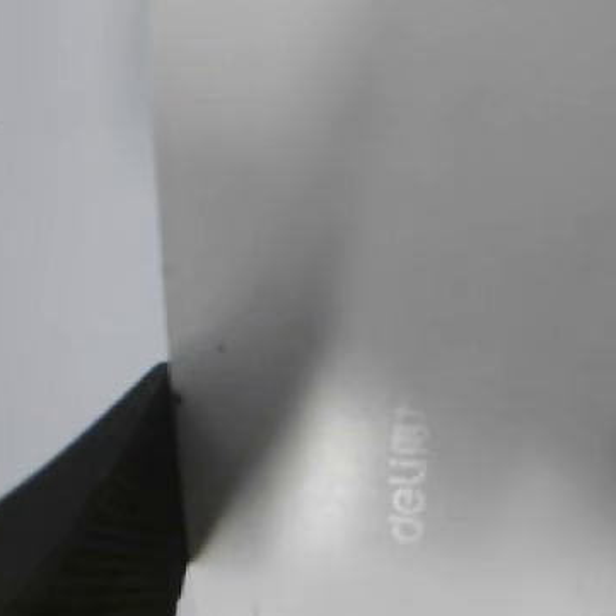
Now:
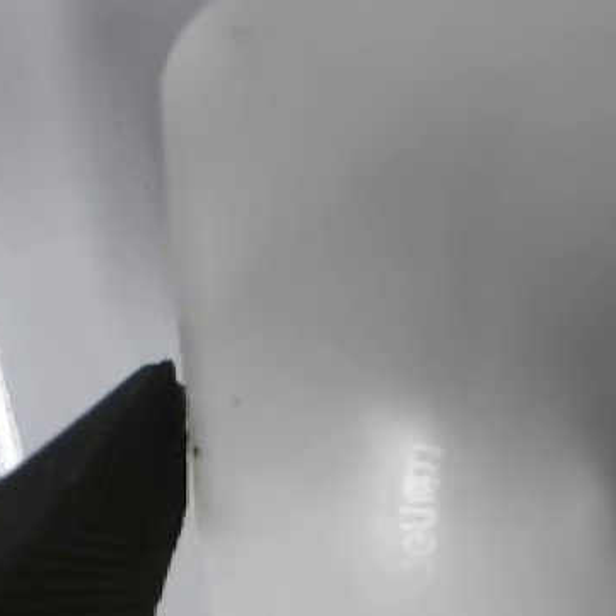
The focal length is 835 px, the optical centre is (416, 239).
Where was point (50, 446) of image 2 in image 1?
on the gripper
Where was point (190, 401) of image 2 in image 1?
moved
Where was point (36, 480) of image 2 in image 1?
on the gripper
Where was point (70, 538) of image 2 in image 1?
on the gripper
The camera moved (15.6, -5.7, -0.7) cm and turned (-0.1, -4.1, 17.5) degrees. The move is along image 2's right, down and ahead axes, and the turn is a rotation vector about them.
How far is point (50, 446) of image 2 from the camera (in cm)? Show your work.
In image 1: it moves with the camera, so can't triangulate
Estimated depth ≈ 9.3 cm
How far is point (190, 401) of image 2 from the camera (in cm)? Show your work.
In image 1: it moved, so can't triangulate
Estimated depth ≈ 10.8 cm
